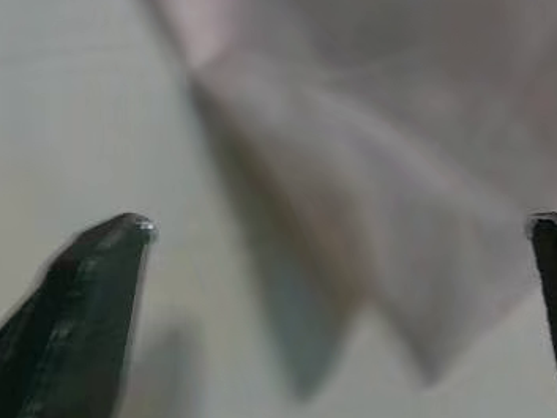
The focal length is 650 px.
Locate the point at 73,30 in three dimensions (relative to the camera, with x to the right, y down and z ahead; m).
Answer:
(-0.061, -0.053, 0.190)

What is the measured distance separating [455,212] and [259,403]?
72 mm

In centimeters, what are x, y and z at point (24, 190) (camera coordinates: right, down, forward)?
(-6.5, -0.5, 16.5)

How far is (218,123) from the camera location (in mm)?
198

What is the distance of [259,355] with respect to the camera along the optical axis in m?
0.18

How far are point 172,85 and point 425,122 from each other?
0.256 ft

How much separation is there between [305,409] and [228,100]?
92mm

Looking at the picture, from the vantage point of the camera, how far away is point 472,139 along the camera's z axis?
0.537 feet

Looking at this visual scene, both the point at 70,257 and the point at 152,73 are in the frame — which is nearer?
the point at 70,257

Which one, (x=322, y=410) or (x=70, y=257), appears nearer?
(x=70, y=257)

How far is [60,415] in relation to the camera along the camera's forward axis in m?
0.07

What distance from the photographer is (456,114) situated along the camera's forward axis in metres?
0.17

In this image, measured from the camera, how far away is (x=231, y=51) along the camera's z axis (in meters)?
0.20

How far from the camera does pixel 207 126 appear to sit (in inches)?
7.72

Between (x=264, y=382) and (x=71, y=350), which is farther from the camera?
(x=264, y=382)

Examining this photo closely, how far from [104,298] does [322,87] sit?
0.12m

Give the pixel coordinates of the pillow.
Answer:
[461, 27]

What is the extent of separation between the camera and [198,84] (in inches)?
7.87
